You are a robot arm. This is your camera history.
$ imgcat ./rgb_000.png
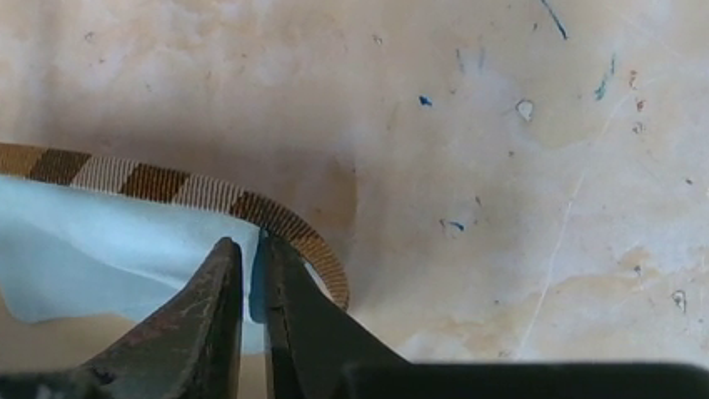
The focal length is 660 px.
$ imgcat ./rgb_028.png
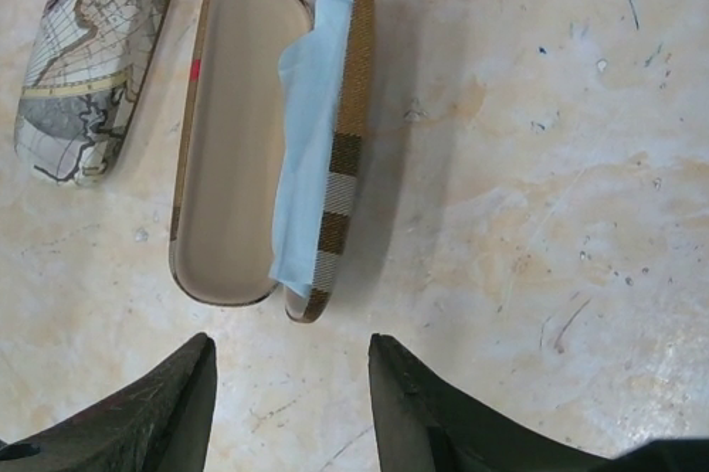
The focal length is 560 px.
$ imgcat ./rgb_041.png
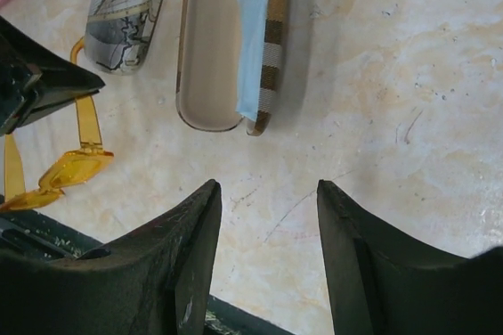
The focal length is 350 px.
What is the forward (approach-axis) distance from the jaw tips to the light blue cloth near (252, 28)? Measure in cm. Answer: 16.7 cm
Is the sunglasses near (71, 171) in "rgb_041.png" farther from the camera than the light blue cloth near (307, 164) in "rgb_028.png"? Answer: yes
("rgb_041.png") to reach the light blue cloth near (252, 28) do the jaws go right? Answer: no
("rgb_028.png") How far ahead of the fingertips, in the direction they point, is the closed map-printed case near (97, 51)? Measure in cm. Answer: 20.2 cm
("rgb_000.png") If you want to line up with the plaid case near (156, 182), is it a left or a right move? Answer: left
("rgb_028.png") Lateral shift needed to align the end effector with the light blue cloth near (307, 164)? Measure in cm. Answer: 0.3 cm to the right
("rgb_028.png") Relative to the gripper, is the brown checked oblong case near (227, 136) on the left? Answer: yes
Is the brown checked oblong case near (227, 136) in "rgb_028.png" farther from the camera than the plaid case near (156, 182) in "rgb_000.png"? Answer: yes
